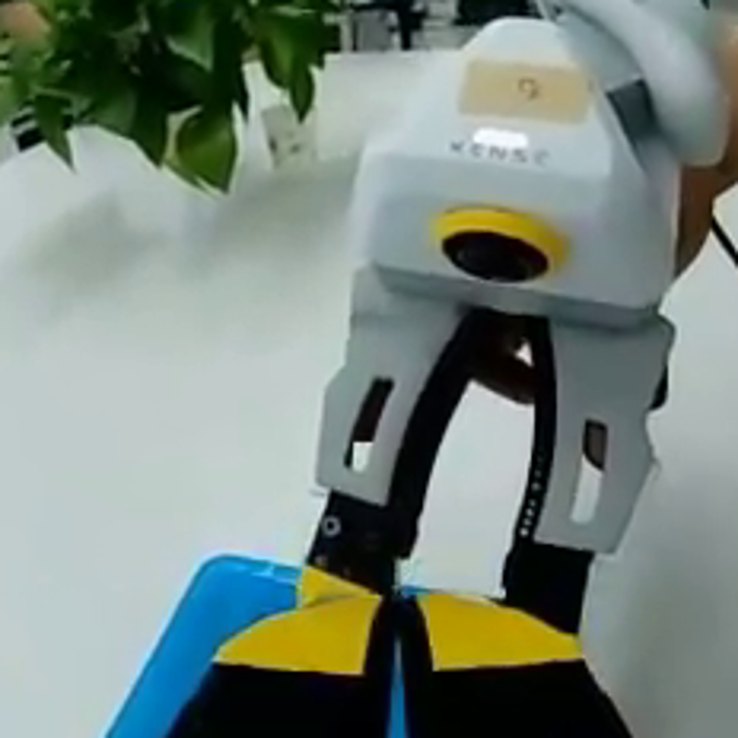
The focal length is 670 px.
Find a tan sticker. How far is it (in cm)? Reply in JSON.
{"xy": [510, 90], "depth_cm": 12.6}
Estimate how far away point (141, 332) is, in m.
0.497
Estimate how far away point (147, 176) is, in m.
0.864
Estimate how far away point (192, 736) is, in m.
0.062
